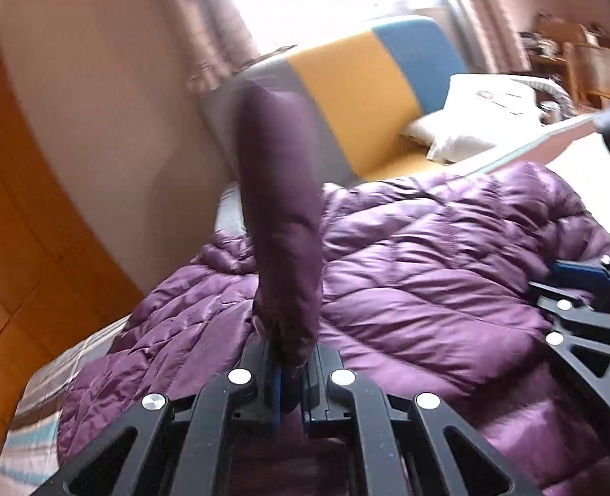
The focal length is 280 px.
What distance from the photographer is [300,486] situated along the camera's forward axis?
0.087 meters

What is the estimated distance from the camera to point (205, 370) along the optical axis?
0.461 feet

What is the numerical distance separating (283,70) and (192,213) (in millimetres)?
828

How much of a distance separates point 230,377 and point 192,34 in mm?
1242

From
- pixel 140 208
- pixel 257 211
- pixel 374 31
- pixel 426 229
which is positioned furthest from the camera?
pixel 140 208

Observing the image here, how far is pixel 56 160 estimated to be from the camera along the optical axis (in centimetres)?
103.3

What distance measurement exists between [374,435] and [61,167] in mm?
1788

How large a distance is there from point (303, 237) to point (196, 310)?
0.582 ft

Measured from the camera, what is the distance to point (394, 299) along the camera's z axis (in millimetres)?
162

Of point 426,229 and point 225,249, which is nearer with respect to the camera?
point 426,229

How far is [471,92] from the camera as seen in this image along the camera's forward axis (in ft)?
2.027

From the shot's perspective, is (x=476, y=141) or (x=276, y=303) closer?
(x=276, y=303)

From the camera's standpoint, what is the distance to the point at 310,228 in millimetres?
71

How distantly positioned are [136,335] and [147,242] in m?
1.349

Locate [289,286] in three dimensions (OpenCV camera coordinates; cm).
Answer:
(-0.4, 1.0, 7.3)

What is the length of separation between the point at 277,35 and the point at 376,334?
1.380 m

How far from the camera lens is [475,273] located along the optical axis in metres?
0.152

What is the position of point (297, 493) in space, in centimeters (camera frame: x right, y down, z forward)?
(-0.1, 10.7, 8.6)

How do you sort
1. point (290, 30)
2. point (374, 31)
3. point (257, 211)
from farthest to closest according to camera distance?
point (290, 30) → point (374, 31) → point (257, 211)

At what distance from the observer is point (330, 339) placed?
0.155 meters

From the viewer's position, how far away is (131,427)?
0.156 feet

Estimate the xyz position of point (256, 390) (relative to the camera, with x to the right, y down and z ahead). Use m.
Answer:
(-0.014, 0.042, 0.073)

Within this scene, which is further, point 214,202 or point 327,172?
point 214,202
